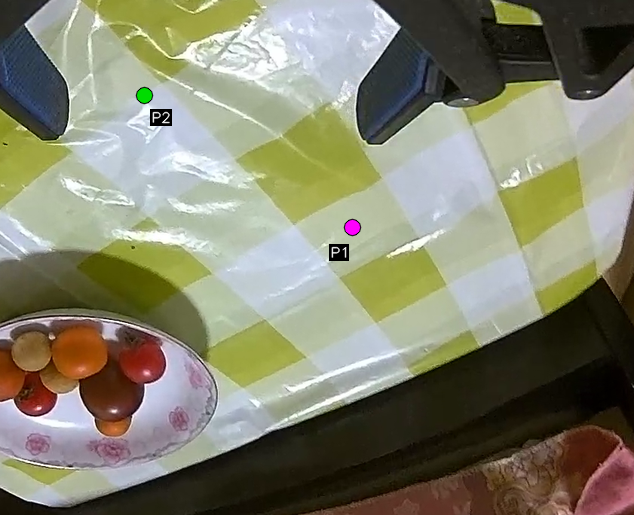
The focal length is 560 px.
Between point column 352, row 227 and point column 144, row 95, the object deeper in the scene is point column 352, row 227.
